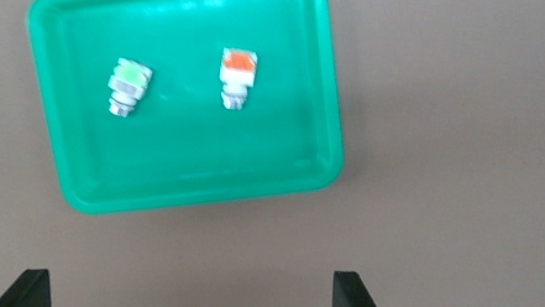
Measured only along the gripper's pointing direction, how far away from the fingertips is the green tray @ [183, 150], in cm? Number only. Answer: 41.1
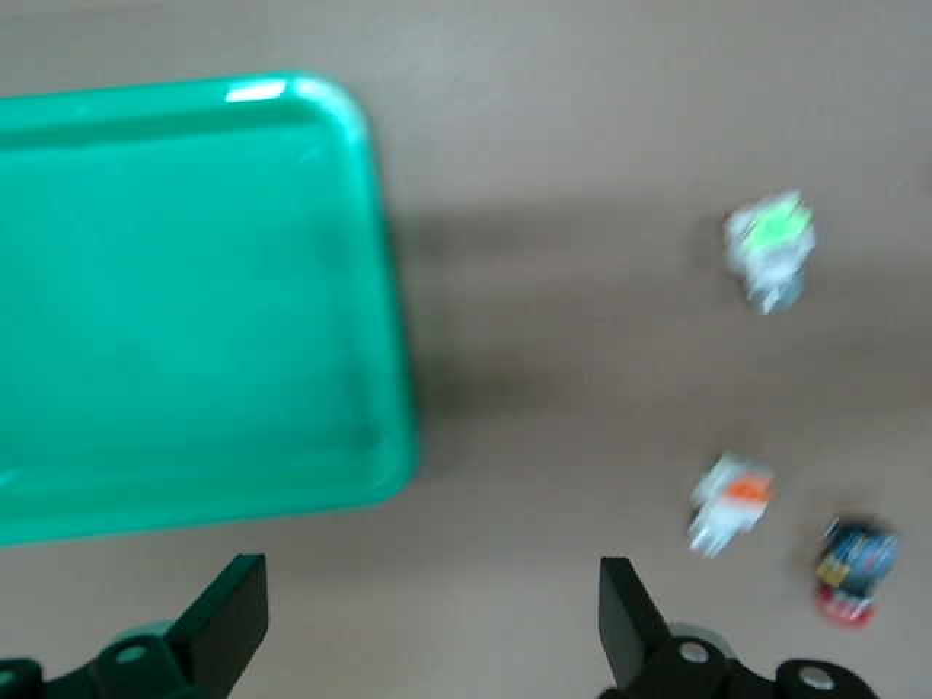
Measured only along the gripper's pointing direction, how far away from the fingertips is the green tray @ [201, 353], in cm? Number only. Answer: 20.4
